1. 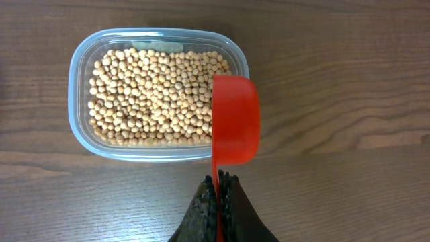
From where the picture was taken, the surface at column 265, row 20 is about 29.0 cm away.
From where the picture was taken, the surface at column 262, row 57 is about 28.7 cm away.
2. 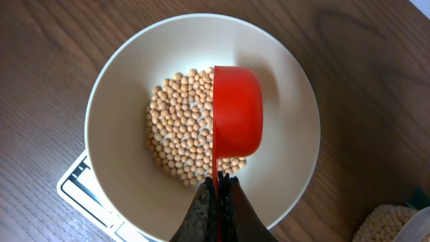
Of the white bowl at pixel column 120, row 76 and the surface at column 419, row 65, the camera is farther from the surface at column 419, row 65.
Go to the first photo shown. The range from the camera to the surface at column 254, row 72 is 28.4 cm.
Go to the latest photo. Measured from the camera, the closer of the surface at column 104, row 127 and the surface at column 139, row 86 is the surface at column 104, row 127.
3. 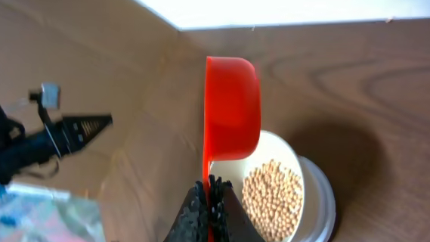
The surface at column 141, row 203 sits 72.5 cm from the camera.
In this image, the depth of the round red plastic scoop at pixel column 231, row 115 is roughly 9.3 cm.
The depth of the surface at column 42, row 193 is 93.9 cm.
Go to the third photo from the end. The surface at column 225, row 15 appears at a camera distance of 28.3 cm.
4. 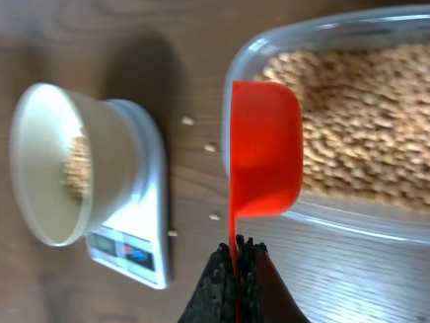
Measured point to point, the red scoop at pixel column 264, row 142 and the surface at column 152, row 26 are 31.1 cm apart.
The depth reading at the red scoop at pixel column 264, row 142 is 11.6 cm.
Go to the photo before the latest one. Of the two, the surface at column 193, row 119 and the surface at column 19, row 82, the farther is the surface at column 19, row 82.
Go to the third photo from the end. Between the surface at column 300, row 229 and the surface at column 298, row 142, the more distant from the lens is the surface at column 300, row 229.
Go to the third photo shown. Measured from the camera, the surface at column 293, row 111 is 44.0 cm away.
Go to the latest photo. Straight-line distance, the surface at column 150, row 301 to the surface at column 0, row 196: 53.1 cm.
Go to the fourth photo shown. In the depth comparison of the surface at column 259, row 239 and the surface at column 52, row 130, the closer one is the surface at column 259, row 239.
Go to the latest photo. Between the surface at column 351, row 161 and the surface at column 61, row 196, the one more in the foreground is the surface at column 351, row 161.
